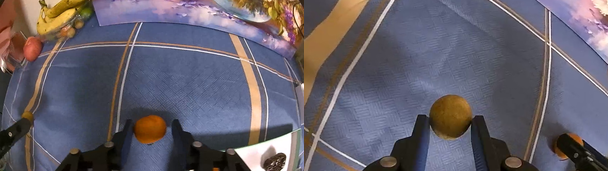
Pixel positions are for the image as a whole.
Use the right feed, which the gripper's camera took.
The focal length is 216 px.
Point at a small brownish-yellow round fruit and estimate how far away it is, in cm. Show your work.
Pixel: (450, 121)
Opposite edges: (440, 97), (460, 136)
Size in pixels = sqrt((460 - 440)^2 + (136 - 97)^2) = 44 px
Actual size: about 2.5 cm
Distance from the camera = focal length * actual size / size in pixels = 216 * 2.5 / 44 = 12.3 cm
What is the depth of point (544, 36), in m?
0.27
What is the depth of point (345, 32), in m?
0.17
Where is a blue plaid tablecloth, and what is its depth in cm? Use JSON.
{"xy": [310, 27], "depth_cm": 15.6}
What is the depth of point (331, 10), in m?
0.17
